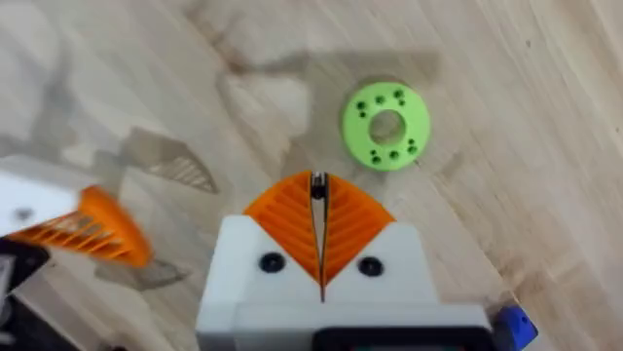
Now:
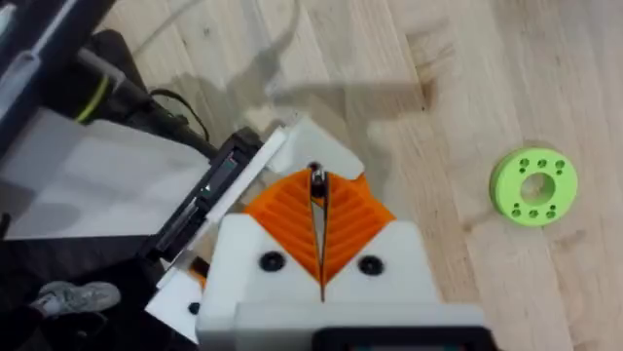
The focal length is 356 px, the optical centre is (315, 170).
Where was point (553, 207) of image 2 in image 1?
[411, 141]
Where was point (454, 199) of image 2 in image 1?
[313, 167]
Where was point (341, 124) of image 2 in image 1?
[162, 133]
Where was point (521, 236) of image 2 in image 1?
[398, 180]
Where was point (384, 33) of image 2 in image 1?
[163, 22]
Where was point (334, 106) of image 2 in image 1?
[147, 117]
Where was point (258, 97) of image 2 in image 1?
[65, 136]
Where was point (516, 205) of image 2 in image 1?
[373, 152]
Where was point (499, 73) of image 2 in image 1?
[303, 20]
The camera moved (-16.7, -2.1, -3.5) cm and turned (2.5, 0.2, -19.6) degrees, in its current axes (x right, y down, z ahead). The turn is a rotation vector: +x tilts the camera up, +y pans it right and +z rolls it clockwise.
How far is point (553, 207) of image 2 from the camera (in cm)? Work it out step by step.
Match in image 1: (411, 141)
Lens distortion: small
With the camera's turn undone = (411, 141) rotated by (-2.5, -0.2, 19.6) degrees = (411, 190)
Parallax in x = 411 - 553 = -142 px
Pixels from centre = 411 - 315 = 96 px
Depth = (focal length * move right - pixels from centre * move ahead) / parallax = (356 * (-16.7) - 96 * (-3.5)) / (-142) = (-5945.2 - (-336)) / (-142) = -5609.2 / (-142) = 39.5 cm
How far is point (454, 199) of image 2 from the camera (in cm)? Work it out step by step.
Match in image 1: (313, 167)
Lens distortion: small
With the camera's turn undone = (313, 167) rotated by (-2.5, -0.2, 19.6) degrees = (310, 182)
Parallax in x = 310 - 454 = -144 px
Pixels from centre = 310 - 315 = -5 px
Depth = (focal length * move right - pixels from centre * move ahead) / parallax = (356 * (-16.7) - (-5) * (-3.5)) / (-144) = (-5945.2 - 17.5) / (-144) = -5962.7 / (-144) = 41.4 cm
